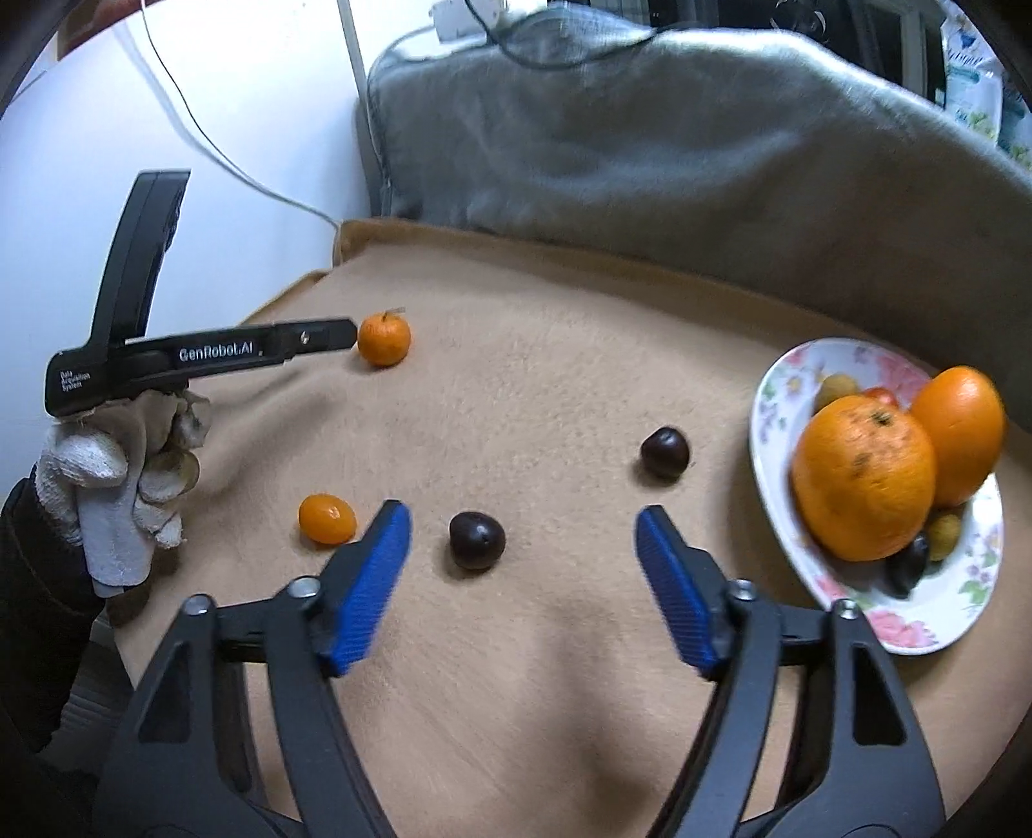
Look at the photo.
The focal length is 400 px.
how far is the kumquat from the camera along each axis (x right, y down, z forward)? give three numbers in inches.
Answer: [-3.4, 2.0, 6.4]
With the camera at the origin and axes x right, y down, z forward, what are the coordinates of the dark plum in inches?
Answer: [-0.6, 2.0, 5.9]
